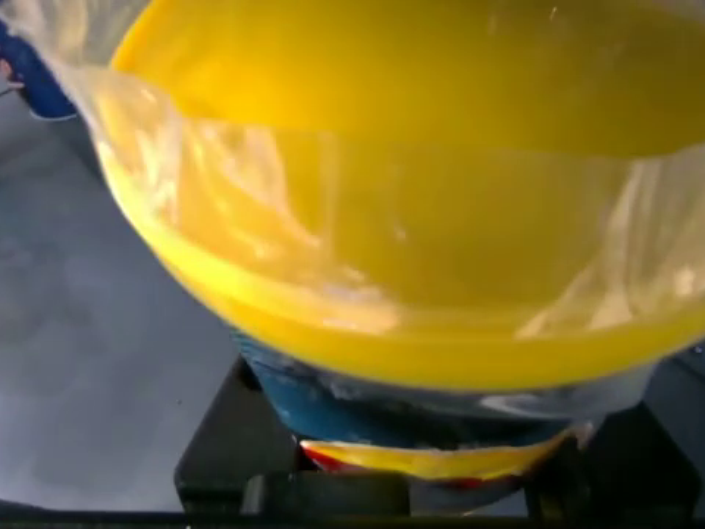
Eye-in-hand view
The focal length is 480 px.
depth reading for the point at (118, 243) (mm): 318
est. distance the point at (80, 431) to the point at (102, 415) (mm): 12
less depth (the point at (181, 318) vs the point at (43, 243)): point at (181, 318)
depth to the point at (80, 431) (mm): 246
